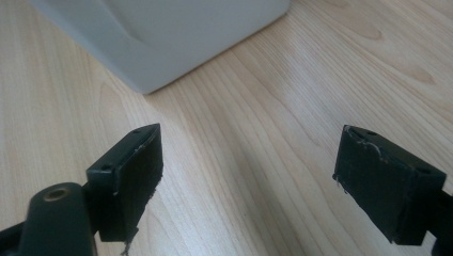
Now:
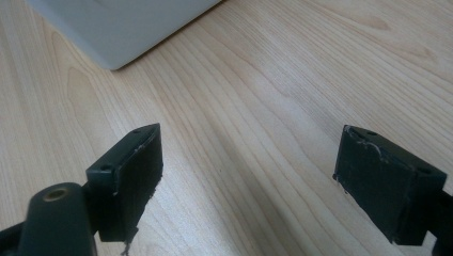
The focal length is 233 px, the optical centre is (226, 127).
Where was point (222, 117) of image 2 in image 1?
[250, 158]
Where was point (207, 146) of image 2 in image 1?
[233, 186]
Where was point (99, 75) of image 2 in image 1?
[131, 95]
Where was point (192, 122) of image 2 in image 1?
[220, 158]
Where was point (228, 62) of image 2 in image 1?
[260, 98]
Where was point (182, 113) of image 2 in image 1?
[210, 147]
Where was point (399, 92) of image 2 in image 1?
[438, 154]
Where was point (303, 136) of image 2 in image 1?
[332, 188]
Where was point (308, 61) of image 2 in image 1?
[343, 107]
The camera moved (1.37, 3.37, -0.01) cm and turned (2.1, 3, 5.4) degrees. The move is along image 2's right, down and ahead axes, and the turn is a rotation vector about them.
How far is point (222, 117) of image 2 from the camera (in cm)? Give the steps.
In image 1: (250, 158)
Lens distortion: small
Without the rotation = (250, 158) rotated by (-2.1, -3, -5.4) degrees = (241, 165)
Shift in y = 165 - 117 = 48 px
Pixels from centre = 165 - 127 = 38 px
Depth = (focal length * move down - pixels from centre * move ahead) / shift = (233 * 3.37 - 38 * (-0.01)) / 48 = (785.21 - (-0.38)) / 48 = 785.59 / 48 = 16.4 cm
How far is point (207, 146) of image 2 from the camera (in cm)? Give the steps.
In image 1: (233, 186)
Lens distortion: small
Without the rotation = (233, 186) rotated by (-2.1, -3, -5.4) degrees = (227, 195)
Shift in y = 195 - 146 = 49 px
Pixels from centre = 195 - 127 = 68 px
Depth = (focal length * move down - pixels from centre * move ahead) / shift = (233 * 3.37 - 68 * (-0.01)) / 49 = (785.21 - (-0.68)) / 49 = 785.89 / 49 = 16.0 cm
